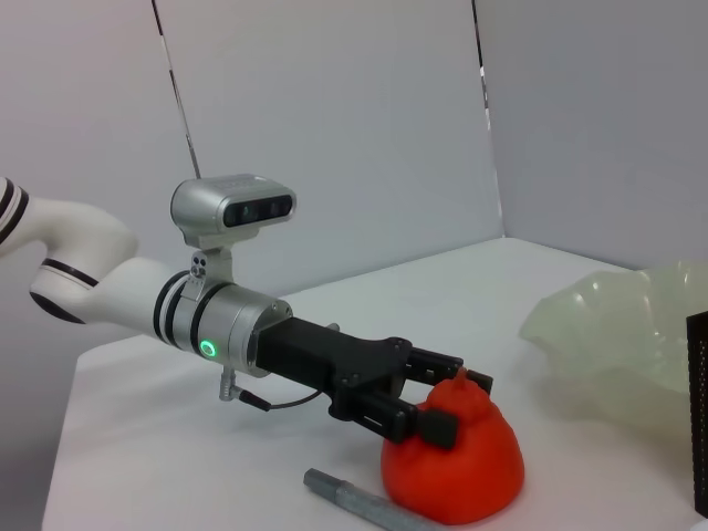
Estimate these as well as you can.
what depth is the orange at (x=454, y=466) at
37.2 centimeters

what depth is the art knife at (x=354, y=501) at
40.2 centimeters

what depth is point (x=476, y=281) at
79.4 centimeters

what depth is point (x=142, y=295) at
48.0 centimeters

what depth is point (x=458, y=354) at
60.2 centimeters

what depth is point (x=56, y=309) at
49.9 centimeters

